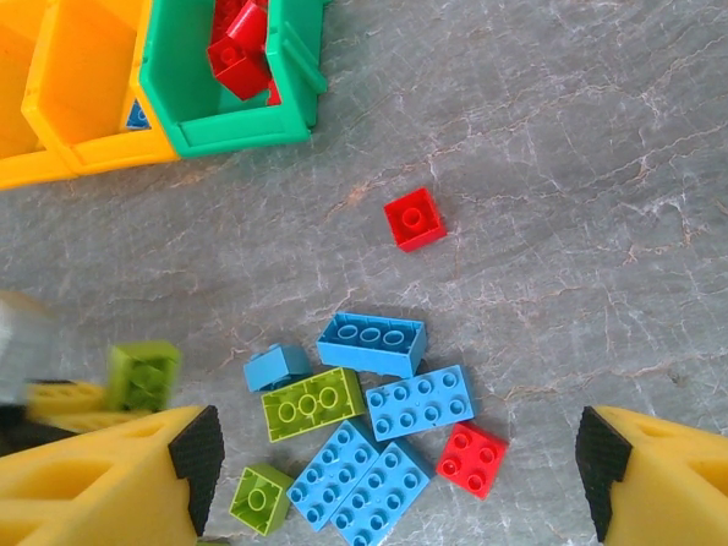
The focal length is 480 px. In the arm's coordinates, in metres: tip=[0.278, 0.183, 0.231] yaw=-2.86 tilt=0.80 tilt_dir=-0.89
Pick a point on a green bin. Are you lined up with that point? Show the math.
Green bin: pixel (295, 69)
Spot straight below the gripper: (529, 394)
Error right in the picture ≈ -0.142 m
Error up in the picture ≈ 0.225 m
Picture right, in the arm's axes = (cos(yaw), sin(yaw)) = (cos(-2.86), sin(-2.86)) = (-0.961, -0.278)
Picture up, in the arm's axes = (-sin(yaw), cos(yaw)) = (0.278, -0.961)
Move = error right × picture right + error up × picture up = -0.142 × (-0.961, -0.278) + 0.225 × (0.278, -0.961) = (0.199, -0.177) m
Goal = tip + move = (0.278, 0.183) + (0.199, -0.177) = (0.477, 0.006) m
Length of the move = √(0.199² + (-0.177)²) = 0.266 m
Lined up (within 0.02 m)? 0.266 ≥ 0.02, so no
